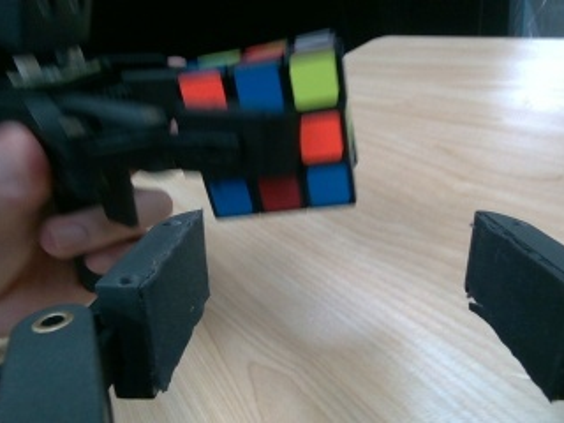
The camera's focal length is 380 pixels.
1. Which sits in front relative to the camera, the spot at pixel <219, 30> or the spot at pixel <432, 92>?
spot at pixel <432, 92>
2. Distance of the spot at pixel <207, 381> from the lens, in inches?
8.2
3. Camera-wise, the spot at pixel <355, 406> or the spot at pixel <184, 390>, which is closer?
spot at pixel <355, 406>
